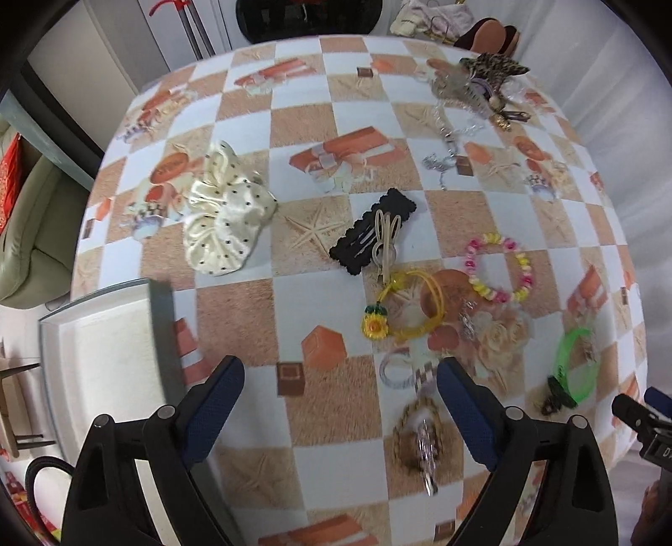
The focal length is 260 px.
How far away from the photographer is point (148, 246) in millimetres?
193

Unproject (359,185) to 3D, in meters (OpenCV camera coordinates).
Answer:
(0.017, -0.085, 0.207)

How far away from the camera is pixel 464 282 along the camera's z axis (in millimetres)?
191

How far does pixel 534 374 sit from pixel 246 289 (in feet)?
0.848

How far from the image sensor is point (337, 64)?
246 millimetres

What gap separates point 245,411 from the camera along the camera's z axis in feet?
0.549

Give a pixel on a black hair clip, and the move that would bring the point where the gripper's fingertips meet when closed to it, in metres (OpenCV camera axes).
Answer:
[369,231], offset (0.023, -0.076, 0.060)

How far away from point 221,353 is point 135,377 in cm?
9.4

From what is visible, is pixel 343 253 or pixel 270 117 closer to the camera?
pixel 343 253

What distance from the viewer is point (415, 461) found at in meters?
0.160

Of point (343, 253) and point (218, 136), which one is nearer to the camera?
point (343, 253)

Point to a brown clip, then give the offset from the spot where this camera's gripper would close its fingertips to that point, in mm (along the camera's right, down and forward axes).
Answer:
(420, 437), offset (61, 77, 31)

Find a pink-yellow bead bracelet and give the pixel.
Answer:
(498, 267)

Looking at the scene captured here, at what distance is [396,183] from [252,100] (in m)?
0.198

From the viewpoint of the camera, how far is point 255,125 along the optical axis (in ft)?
0.729

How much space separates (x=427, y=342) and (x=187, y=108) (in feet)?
1.241

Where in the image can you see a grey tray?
(105,336)

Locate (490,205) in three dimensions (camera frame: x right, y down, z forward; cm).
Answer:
(14.5, -7.7, 20.8)

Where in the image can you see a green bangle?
[576,366]

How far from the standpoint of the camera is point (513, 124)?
0.240 metres

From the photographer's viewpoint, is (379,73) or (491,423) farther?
(379,73)

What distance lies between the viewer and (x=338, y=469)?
0.159 meters

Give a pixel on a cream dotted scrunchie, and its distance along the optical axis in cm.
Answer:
(225, 221), 16.3 cm
